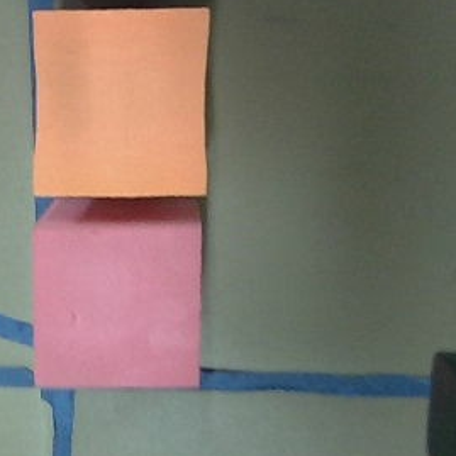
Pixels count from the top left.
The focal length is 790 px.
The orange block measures 55 mm across.
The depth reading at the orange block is 260 mm.
